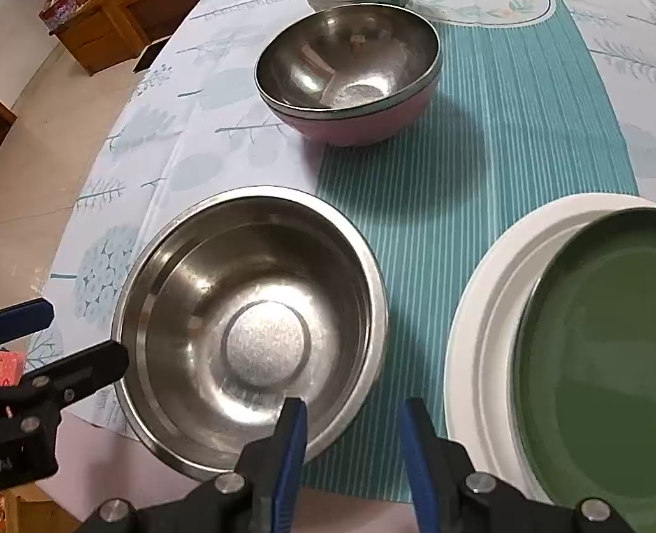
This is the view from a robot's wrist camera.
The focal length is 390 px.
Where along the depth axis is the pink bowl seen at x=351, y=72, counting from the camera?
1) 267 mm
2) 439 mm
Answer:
1
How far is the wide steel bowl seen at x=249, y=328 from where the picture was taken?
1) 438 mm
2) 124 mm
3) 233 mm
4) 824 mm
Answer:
3
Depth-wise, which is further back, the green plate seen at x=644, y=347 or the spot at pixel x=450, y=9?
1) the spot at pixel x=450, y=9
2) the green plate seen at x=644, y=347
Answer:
1
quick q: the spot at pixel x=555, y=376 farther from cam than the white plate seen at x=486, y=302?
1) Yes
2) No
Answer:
2
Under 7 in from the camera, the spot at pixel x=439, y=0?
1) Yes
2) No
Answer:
2
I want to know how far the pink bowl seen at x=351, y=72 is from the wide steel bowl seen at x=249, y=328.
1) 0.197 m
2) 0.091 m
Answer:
1
